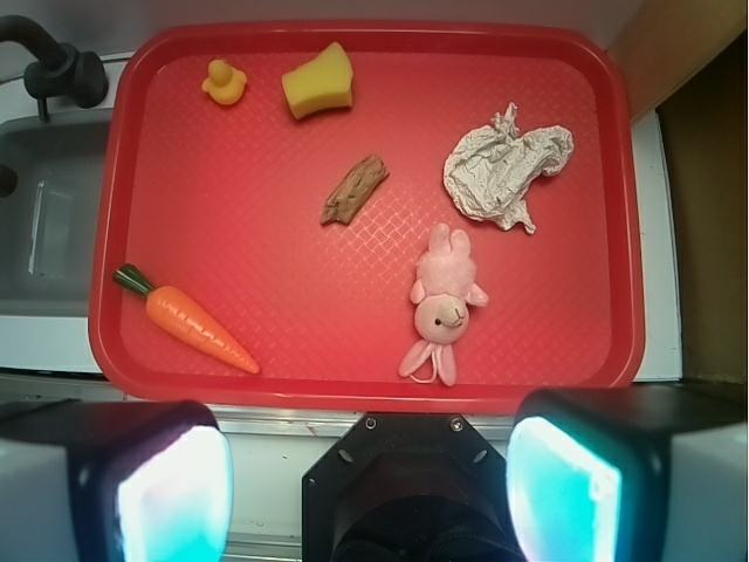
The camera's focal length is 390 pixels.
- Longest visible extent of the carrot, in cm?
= 12.3
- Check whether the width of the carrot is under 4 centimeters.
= yes
